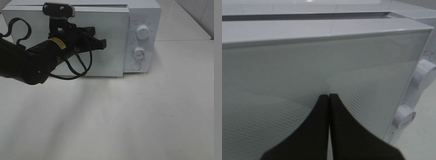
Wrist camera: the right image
Report the depth value at the surface at column 285, row 126.
1: 7 cm 2: 23 cm 3: 12 cm 4: 4 cm
Answer:
3
Report the depth value at the door at column 272, row 73.
1: 22 cm 2: 10 cm 3: 33 cm 4: 15 cm
Answer:
2
Report the depth value at the surface at column 270, row 38.
1: 80 cm 2: 9 cm 3: 18 cm 4: 38 cm
Answer:
2
Report the depth value at the surface at column 361, row 65.
1: 26 cm 2: 18 cm 3: 38 cm 4: 13 cm
Answer:
4
Report the depth value at the surface at column 241, row 103.
1: 6 cm 2: 16 cm 3: 26 cm 4: 10 cm
Answer:
4
Report the depth value at the surface at column 376, row 58.
1: 13 cm 2: 6 cm 3: 3 cm
Answer:
1
depth of the surface at column 377, row 70
1: 28 cm 2: 14 cm 3: 7 cm
Answer:
2
